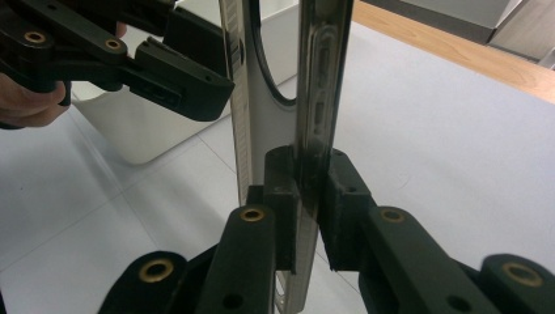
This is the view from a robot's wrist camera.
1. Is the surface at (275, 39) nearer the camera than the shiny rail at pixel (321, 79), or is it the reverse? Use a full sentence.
When the surface at (275, 39) and the shiny rail at pixel (321, 79) are compared by distance to the camera, the closer is the shiny rail at pixel (321, 79).
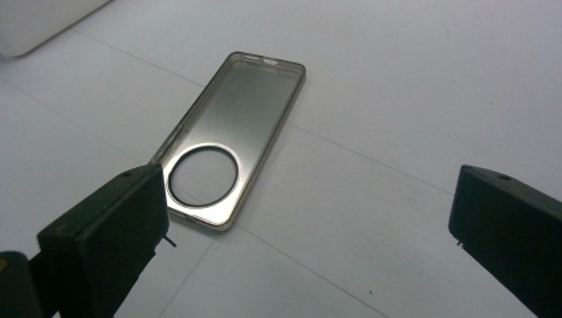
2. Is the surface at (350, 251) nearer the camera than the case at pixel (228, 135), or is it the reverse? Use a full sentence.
When the surface at (350, 251) and the case at pixel (228, 135) are compared by distance to the camera, the closer is the surface at (350, 251).
